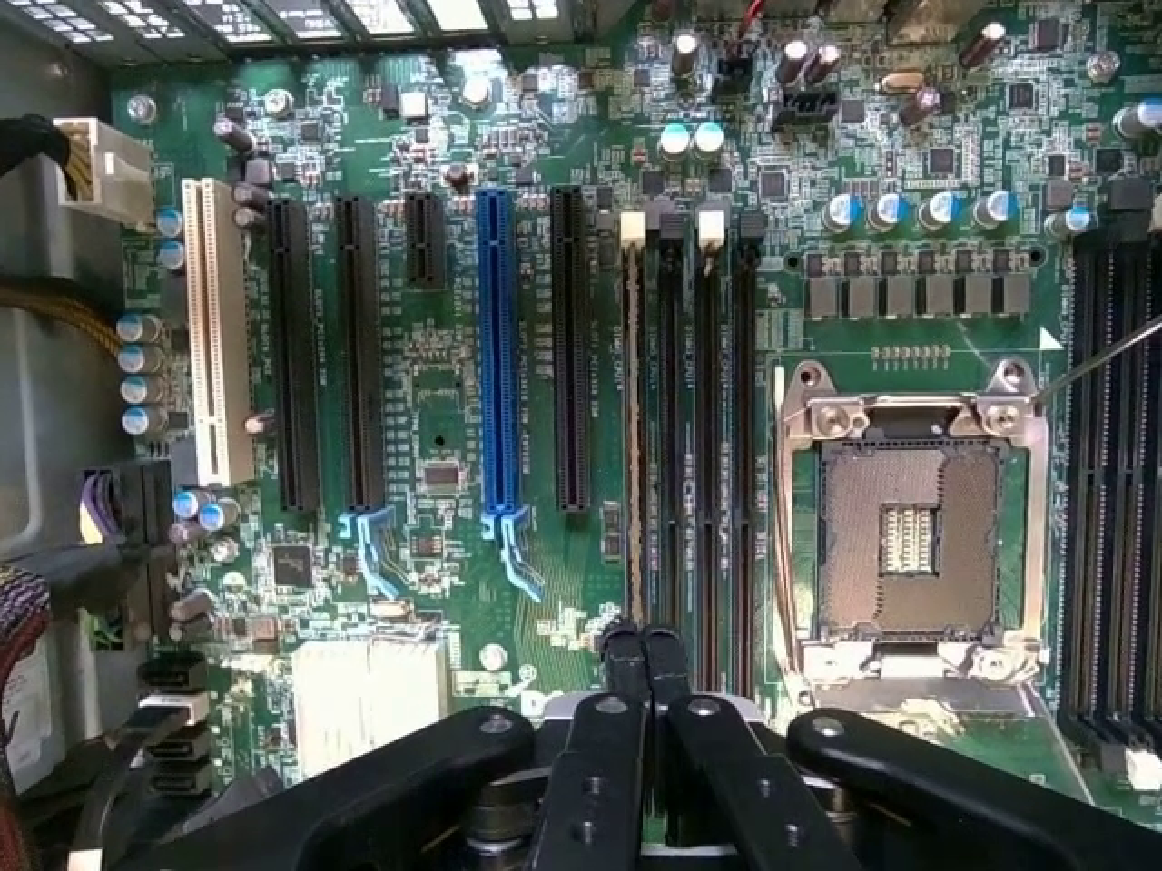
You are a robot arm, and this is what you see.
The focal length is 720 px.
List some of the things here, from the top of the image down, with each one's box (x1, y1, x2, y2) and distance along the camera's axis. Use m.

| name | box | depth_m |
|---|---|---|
| cylindrical capacitor | [959, 22, 1006, 69] | 0.186 |
| cylindrical capacitor | [775, 40, 810, 85] | 0.186 |
| cylindrical capacitor | [803, 44, 841, 85] | 0.186 |
| cylindrical capacitor | [899, 87, 942, 127] | 0.185 |
| cylindrical capacitor | [212, 116, 256, 154] | 0.197 |
| cylindrical capacitor | [659, 123, 692, 161] | 0.193 |
| white expansion slot | [182, 178, 254, 486] | 0.199 |
| black expansion slot | [550, 187, 590, 512] | 0.195 |
| cylindrical capacitor | [917, 191, 959, 232] | 0.189 |
| cylindrical capacitor | [973, 191, 1015, 230] | 0.189 |
| cylindrical capacitor | [866, 192, 906, 232] | 0.190 |
| cylindrical capacitor | [821, 194, 859, 234] | 0.192 |
| black expansion slot | [334, 196, 387, 512] | 0.200 |
| black expansion slot | [267, 200, 321, 512] | 0.208 |
| cylindrical capacitor | [1044, 207, 1097, 241] | 0.187 |
| cylindrical capacitor | [118, 345, 165, 374] | 0.207 |
| cylindrical capacitor | [120, 376, 167, 405] | 0.208 |
| cylindrical capacitor | [122, 405, 169, 437] | 0.209 |
| cylindrical capacitor | [198, 497, 241, 532] | 0.210 |

